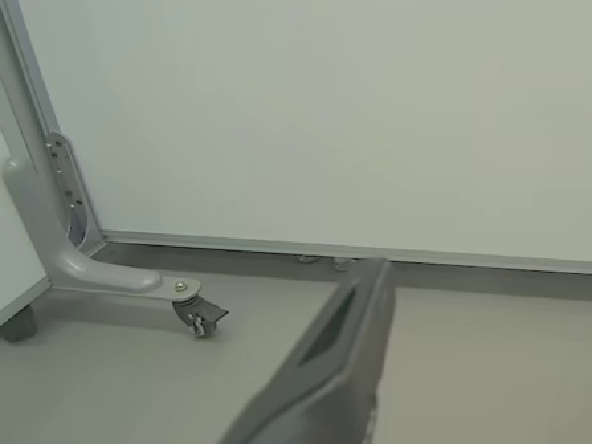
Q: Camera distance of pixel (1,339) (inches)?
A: 42.1 inches, roughly.
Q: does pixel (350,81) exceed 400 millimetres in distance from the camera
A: Yes.
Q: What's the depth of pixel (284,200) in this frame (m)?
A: Its depth is about 0.976 metres.
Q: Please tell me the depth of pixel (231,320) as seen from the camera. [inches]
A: It's about 39.3 inches away.
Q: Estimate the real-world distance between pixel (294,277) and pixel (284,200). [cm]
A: I get 15.0 centimetres.
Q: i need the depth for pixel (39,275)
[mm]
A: Roughly 1005 millimetres.
